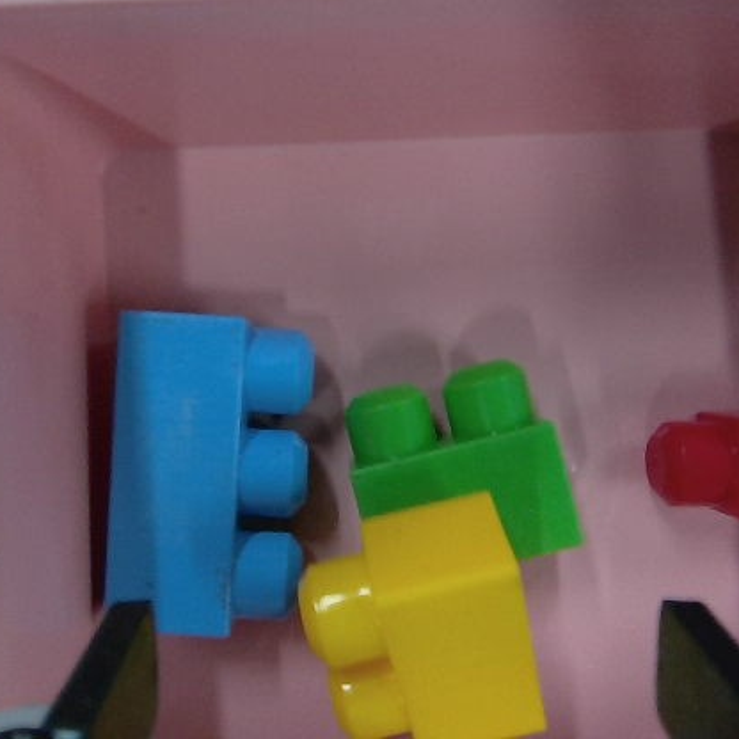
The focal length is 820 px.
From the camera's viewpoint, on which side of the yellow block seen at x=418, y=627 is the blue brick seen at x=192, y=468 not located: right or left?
right
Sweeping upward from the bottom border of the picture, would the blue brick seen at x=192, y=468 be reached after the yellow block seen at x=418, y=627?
yes
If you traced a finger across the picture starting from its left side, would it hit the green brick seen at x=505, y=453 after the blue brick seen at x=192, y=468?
yes
